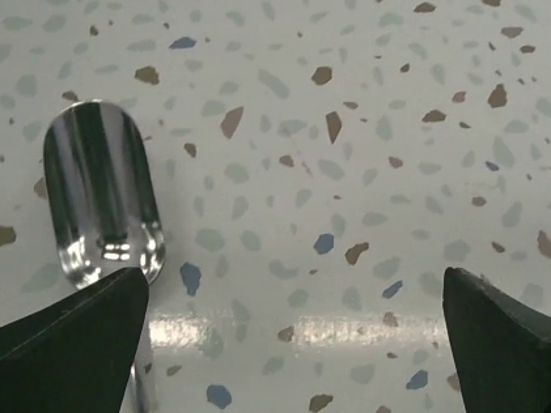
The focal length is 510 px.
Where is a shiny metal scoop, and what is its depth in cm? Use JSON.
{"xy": [102, 199], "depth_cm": 28.4}
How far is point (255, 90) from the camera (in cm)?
38.2
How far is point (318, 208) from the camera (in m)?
0.350
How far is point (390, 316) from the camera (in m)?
0.326
